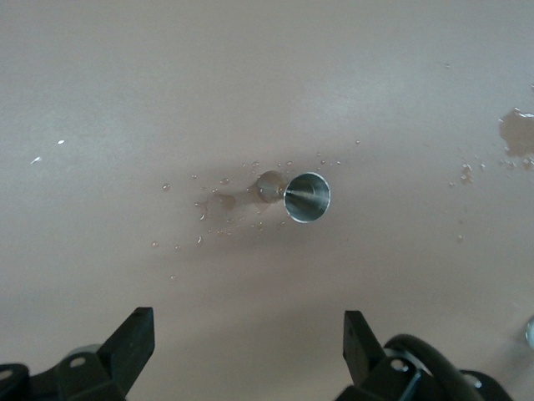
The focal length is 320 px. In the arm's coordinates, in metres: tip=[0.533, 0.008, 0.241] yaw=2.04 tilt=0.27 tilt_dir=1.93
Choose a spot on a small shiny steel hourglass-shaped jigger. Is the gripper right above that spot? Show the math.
Small shiny steel hourglass-shaped jigger: at (304, 195)
Going straight down, the gripper lands at: (208, 233)
Gap right in the image ≈ 0.086 m
Gap up in the image ≈ 0.052 m
Image right, in the arm's axes = (cos(yaw), sin(yaw)) = (cos(2.04), sin(2.04)) = (-0.452, 0.892)
Image up, in the arm's axes = (-sin(yaw), cos(yaw)) = (-0.892, -0.452)
Move = gap right × image right + gap up × image up = 0.086 × (-0.452, 0.892) + 0.052 × (-0.892, -0.452) = (-0.085, 0.053) m
Goal = tip + move = (0.533, 0.008) + (-0.085, 0.053) = (0.448, 0.061) m
Distance to move = √((-0.085)² + 0.053²) = 0.100 m
Lined up (within 0.02 m)? 0.100 ≥ 0.02, so no
